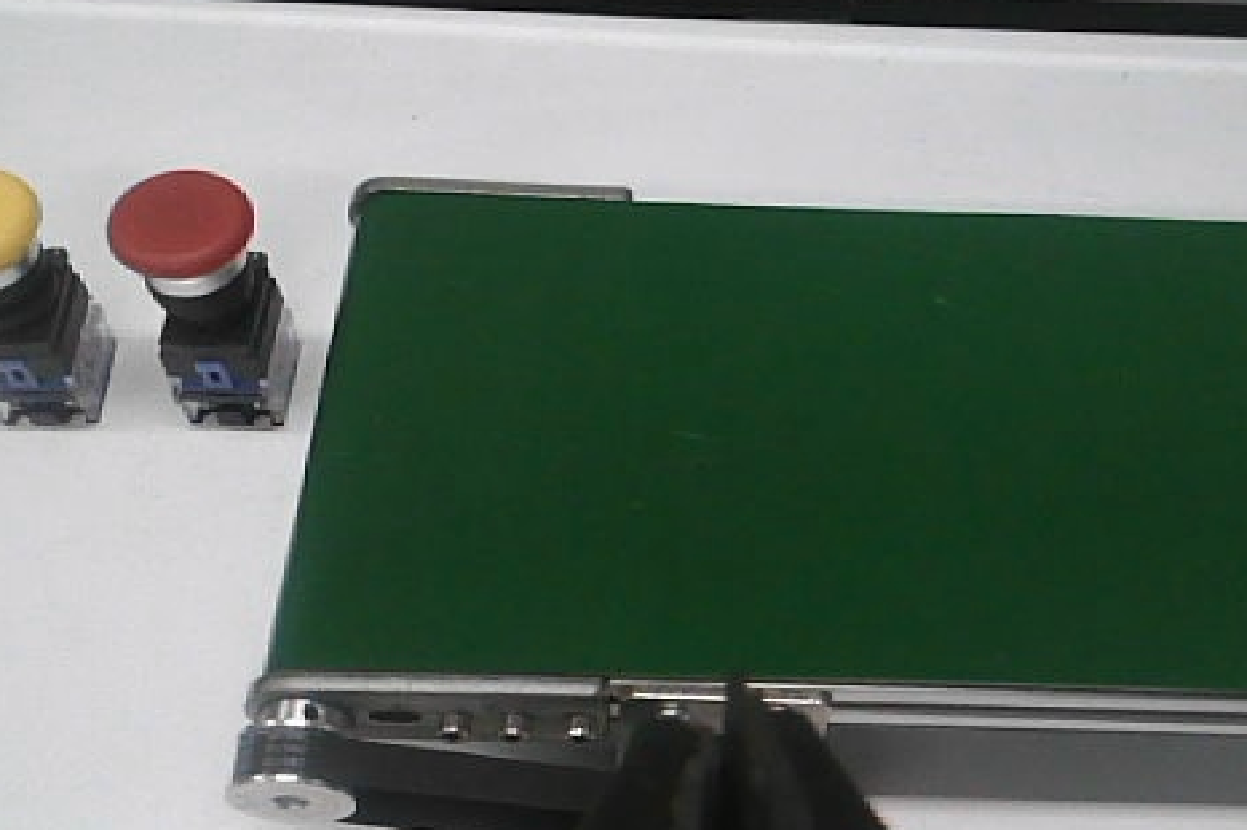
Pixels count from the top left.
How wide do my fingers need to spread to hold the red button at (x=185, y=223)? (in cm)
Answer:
3.7
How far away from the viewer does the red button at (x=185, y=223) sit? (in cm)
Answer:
36.1
